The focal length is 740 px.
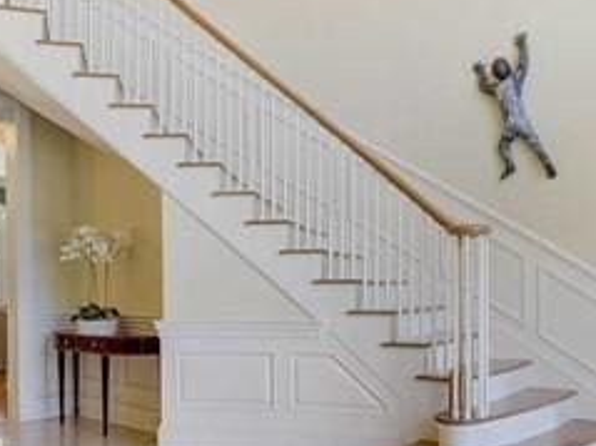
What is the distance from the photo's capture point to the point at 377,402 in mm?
4528

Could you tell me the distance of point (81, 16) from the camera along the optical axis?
5.61 meters

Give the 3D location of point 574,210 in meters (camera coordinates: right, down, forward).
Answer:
(1.85, -0.07, 4.91)

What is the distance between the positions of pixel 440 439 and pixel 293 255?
1.52 m

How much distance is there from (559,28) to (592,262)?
160cm

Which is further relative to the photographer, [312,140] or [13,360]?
[13,360]

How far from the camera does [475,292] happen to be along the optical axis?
4329mm

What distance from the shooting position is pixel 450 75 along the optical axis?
548 centimetres

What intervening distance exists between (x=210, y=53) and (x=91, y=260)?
86.3 inches

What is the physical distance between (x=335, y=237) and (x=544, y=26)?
79.7 inches

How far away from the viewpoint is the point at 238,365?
16.0 feet

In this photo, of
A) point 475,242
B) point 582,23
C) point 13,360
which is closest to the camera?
point 475,242

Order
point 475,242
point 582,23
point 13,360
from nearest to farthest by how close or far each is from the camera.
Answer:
1. point 475,242
2. point 582,23
3. point 13,360

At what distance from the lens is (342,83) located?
19.3 ft

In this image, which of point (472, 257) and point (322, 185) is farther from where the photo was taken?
point (322, 185)

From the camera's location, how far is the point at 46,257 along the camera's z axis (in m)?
6.71

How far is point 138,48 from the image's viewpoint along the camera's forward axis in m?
5.59

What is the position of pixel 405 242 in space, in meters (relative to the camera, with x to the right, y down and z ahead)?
(0.72, 0.15, 4.92)

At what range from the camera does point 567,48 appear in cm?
503

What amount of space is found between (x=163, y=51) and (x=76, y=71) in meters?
0.68

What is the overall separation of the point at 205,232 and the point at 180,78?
1.25 metres

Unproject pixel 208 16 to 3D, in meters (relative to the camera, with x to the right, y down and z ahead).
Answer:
(-0.72, -1.66, 6.24)

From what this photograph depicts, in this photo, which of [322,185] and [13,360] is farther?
[13,360]
